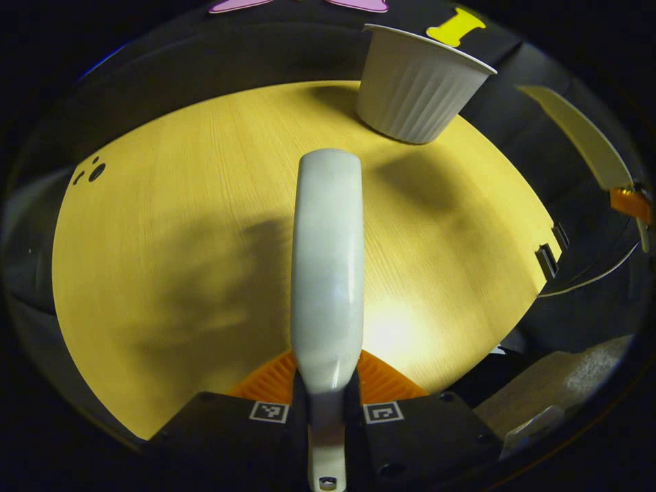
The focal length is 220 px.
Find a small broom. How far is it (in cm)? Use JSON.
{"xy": [326, 260], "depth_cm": 10.6}
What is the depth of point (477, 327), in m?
0.229
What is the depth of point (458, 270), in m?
0.250
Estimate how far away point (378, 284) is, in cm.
23.4
